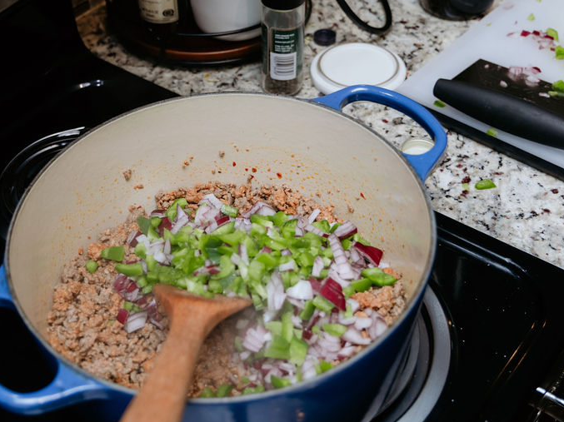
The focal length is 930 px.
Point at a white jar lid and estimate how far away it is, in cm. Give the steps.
Position in the image: (356, 67)
Edges: (310, 68), (406, 67)
Size in the image = sqrt((406 - 310)**2 + (68 - 67)**2) = 96 px
Actual size ~ 11.3 cm
Distance = focal length * actual size / size in the image = 930 * 11.3 / 96 = 109.5 cm
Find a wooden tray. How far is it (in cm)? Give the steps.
Position in the image: (176, 42)
Edges: (107, 14), (256, 58)
Size in the image = sqrt((256 - 107)**2 + (58 - 14)**2) = 155 px
Actual size ~ 18.6 cm
Distance = focal length * actual size / size in the image = 930 * 18.6 / 155 = 111.6 cm
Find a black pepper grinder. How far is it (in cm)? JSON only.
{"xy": [283, 22], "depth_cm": 101.3}
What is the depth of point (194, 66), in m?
1.111
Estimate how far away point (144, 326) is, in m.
0.836
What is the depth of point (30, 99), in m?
1.027
